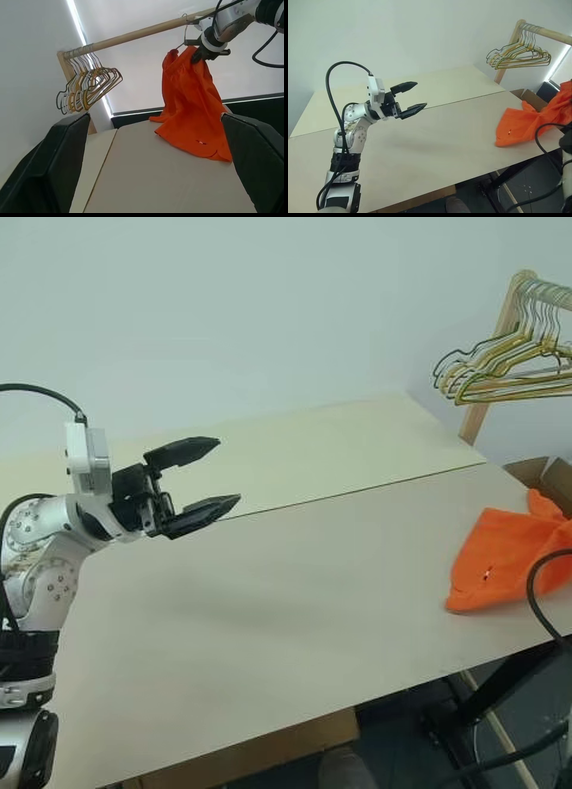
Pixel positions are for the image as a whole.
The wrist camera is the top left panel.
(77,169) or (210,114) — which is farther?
(210,114)

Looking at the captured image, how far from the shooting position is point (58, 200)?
66mm

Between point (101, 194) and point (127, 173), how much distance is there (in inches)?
3.07

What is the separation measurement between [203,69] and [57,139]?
50.2 centimetres

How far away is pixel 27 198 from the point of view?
5.9 centimetres

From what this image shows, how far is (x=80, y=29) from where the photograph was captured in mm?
1118

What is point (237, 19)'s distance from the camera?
38.6 centimetres

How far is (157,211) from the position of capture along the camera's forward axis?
1.154ft

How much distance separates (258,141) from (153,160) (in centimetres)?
44.1

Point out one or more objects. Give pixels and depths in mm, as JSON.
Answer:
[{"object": "wooden pole", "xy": [142, 33], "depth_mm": 648}]

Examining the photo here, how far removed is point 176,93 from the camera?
0.597 metres

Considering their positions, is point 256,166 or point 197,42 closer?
point 256,166

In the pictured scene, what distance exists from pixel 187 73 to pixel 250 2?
0.219 meters

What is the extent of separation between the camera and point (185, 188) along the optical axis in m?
0.383

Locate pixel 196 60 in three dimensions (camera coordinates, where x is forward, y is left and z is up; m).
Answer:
(0.519, -0.138, 0.117)

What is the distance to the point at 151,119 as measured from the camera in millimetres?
725

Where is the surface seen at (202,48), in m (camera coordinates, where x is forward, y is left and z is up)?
(0.489, -0.145, 0.139)

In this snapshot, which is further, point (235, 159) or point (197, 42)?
point (197, 42)
